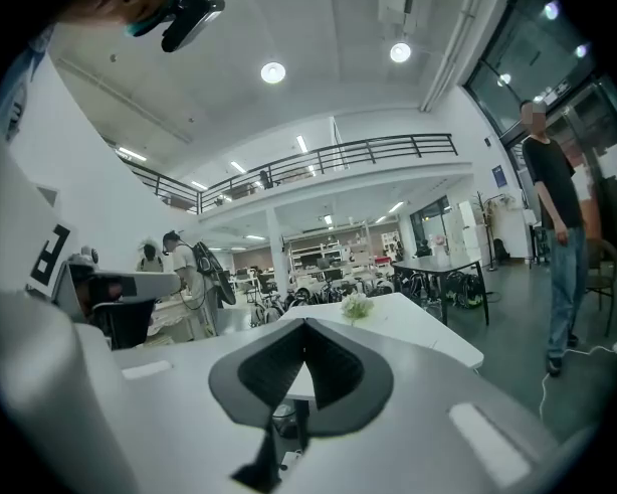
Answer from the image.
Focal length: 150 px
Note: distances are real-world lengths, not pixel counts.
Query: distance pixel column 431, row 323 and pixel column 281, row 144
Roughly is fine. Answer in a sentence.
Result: Pixel column 431, row 323 and pixel column 281, row 144 are 6.3 meters apart.
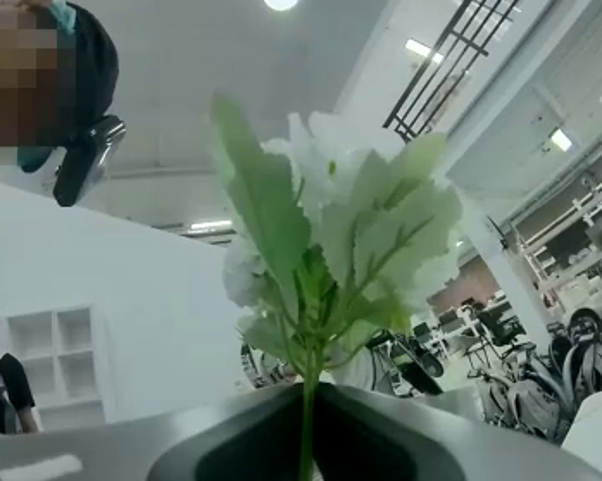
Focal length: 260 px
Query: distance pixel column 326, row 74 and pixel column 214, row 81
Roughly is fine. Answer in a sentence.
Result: Pixel column 326, row 74 and pixel column 214, row 81 are 2.0 meters apart.
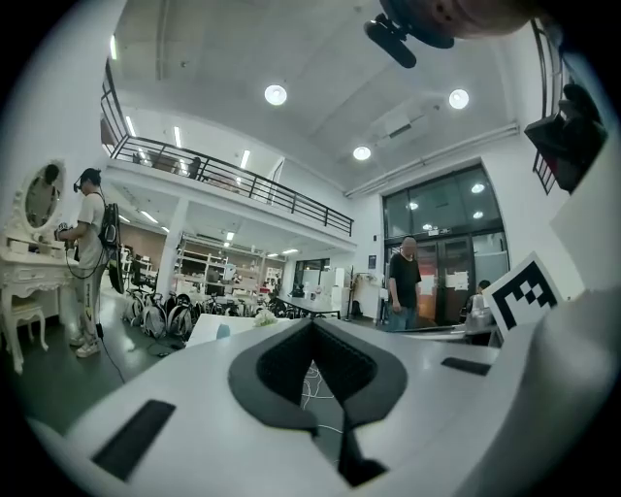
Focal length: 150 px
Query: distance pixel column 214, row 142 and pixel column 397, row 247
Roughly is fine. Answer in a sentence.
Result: Pixel column 214, row 142 and pixel column 397, row 247 are 7.3 meters apart.
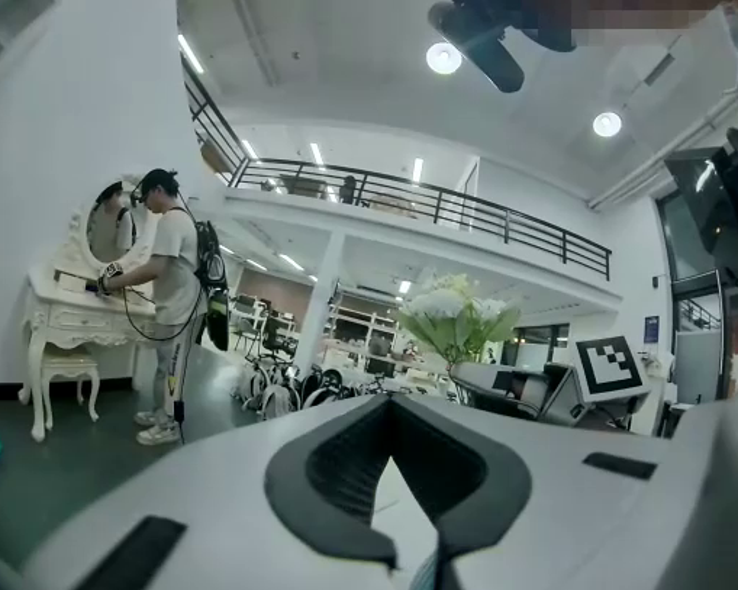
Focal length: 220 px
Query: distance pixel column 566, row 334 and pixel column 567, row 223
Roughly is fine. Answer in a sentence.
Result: Pixel column 566, row 334 and pixel column 567, row 223 are 2.5 meters apart.
